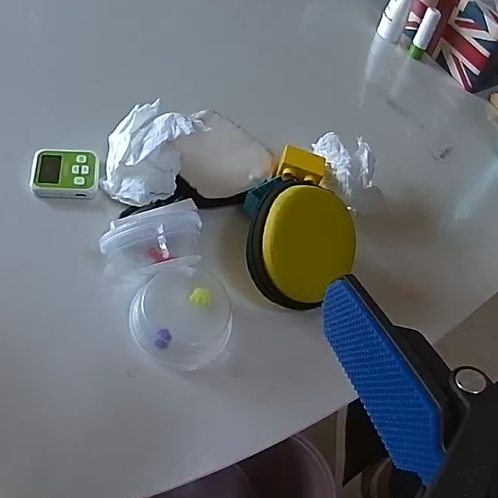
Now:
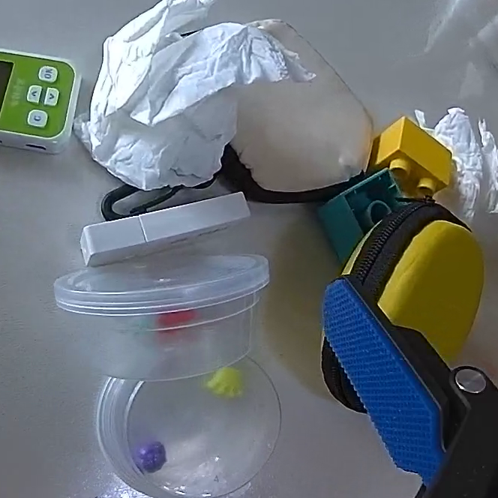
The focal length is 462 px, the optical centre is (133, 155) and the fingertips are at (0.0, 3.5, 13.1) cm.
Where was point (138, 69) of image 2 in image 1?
[125, 143]
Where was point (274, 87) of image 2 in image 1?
[201, 143]
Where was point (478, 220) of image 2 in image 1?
[356, 194]
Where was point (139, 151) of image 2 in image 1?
[133, 184]
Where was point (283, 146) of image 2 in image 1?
[216, 175]
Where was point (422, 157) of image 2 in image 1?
[302, 164]
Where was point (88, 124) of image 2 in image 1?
[107, 181]
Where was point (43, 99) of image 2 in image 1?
[80, 171]
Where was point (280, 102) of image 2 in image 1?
[211, 152]
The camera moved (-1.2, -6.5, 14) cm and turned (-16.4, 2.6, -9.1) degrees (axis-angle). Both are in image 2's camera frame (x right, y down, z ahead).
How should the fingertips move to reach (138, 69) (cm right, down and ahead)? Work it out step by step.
Same point in image 1: (125, 143)
Lens distortion: small
Without the rotation = (125, 143) rotated by (16.4, -2.6, 9.1) degrees = (116, 3)
Parallax in y = 3 - 69 = -66 px
Pixels from centre = 3 - 155 = -152 px
Depth = (focal length × move down - pixels from centre × move ahead) / parallax = (462 × (-6.5) - (-152) × 14) / (-66) = (-3003 - (-2128)) / (-66) = -875 / (-66) = 13.3 cm
Right of the camera = (x - centre x) × depth / focal length = (138 - 133) × 13.3 / 462 = 0.1 cm
Down from the camera = (y - centre y) × depth / focal length = (69 - 155) × 13.3 / 462 = -2.5 cm
From the fingertips = (right, down, depth) - fingertips = (0.1, -2.5, 13.3) - (0.0, 3.5, 13.1) = (0.1, -6.0, 0.2) cm
Between the fingers? no
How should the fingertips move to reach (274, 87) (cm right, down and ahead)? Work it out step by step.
Same point in image 1: (201, 143)
Lens distortion: small
Without the rotation = (201, 143) rotated by (16.4, -2.6, 9.1) degrees = (194, 17)
Parallax in x = 194 - 274 = -80 px
Pixels from centre = 194 - 133 = 61 px
Depth = (focal length × move right - pixels from centre × move ahead) / parallax = (462 × (-1.2) - 61 × 14) / (-80) = (-554.4 - 854) / (-80) = -1408.4 / (-80) = 17.6 cm
Right of the camera ≈ 5.6 cm
Down from the camera ≈ -2.7 cm
From the fingertips = (right, down, depth) - fingertips = (5.6, -2.7, 17.6) - (0.0, 3.5, 13.1) = (5.6, -6.2, 4.5) cm
Between the fingers? no
